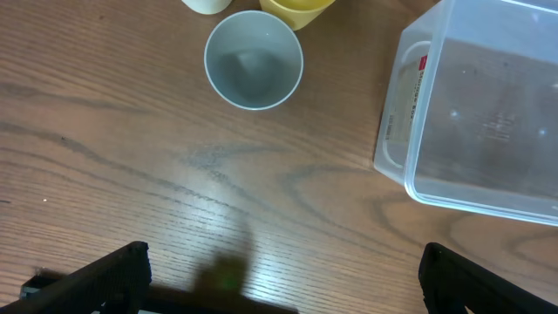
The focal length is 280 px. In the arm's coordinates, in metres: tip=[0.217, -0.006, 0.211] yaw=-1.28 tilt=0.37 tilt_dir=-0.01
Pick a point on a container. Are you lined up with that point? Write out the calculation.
Container: at (467, 145)
Where the gripper would land: (257, 166)
Offset right in the image ≈ 0.251 m
Offset up in the image ≈ 0.026 m
Image right, in the arm's axes = (cos(yaw), sin(yaw)) = (cos(-1.28), sin(-1.28)) = (0.287, -0.958)
Image up, in the arm's axes = (-sin(yaw), cos(yaw)) = (0.958, 0.287)
Move = offset right × image right + offset up × image up = 0.251 × (0.287, -0.958) + 0.026 × (0.958, 0.287) = (0.097, -0.233) m
New position = tip + move = (0.217, -0.006) + (0.097, -0.233) = (0.314, -0.239) m
Length of the move = √(0.097² + (-0.233)²) = 0.252 m
Lined up (within 0.02 m)? 0.252 ≥ 0.02, so no
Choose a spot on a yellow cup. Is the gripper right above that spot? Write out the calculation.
Yellow cup: at (295, 17)
Where the gripper would land: (257, 166)
Offset right in the image ≈ 0.027 m
Offset up in the image ≈ 0.134 m
Image right, in the arm's axes = (cos(yaw), sin(yaw)) = (cos(-1.28), sin(-1.28)) = (0.287, -0.958)
Image up, in the arm's axes = (-sin(yaw), cos(yaw)) = (0.958, 0.287)
Move = offset right × image right + offset up × image up = 0.027 × (0.287, -0.958) + 0.134 × (0.958, 0.287) = (0.136, 0.013) m
New position = tip + move = (0.217, -0.006) + (0.136, 0.013) = (0.353, 0.007) m
Length of the move = √(0.136² + 0.013²) = 0.137 m
Lined up (within 0.02 m)? 0.137 ≥ 0.02, so no
